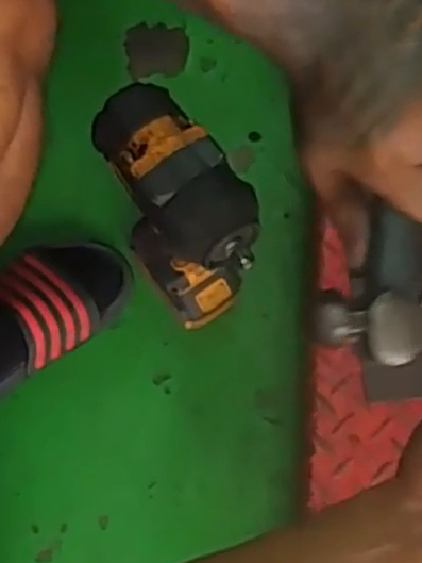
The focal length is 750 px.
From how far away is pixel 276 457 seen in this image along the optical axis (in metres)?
0.76

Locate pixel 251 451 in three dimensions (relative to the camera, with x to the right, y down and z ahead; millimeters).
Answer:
(41, 168, 765)

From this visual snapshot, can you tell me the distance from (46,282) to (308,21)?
1.574 feet

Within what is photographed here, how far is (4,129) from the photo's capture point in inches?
18.03

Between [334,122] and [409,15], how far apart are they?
0.06 metres

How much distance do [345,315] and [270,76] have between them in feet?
1.91

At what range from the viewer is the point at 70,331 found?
2.509ft

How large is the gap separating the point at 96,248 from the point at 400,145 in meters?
0.52

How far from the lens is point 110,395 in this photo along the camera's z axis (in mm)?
789

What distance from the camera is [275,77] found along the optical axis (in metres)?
0.87

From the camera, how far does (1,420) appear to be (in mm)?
783

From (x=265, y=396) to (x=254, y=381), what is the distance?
19 mm

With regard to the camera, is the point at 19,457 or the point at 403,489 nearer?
the point at 403,489

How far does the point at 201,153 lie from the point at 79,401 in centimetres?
33.8

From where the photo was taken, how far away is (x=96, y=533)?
0.74m

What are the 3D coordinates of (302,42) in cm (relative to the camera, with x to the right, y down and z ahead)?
(4.5, -11.7, 35.5)

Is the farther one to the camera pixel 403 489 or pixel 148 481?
pixel 148 481

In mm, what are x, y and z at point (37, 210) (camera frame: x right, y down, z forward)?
(-189, -79, 813)

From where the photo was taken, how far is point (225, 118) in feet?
2.90

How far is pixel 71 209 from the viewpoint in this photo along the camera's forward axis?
81.4 centimetres
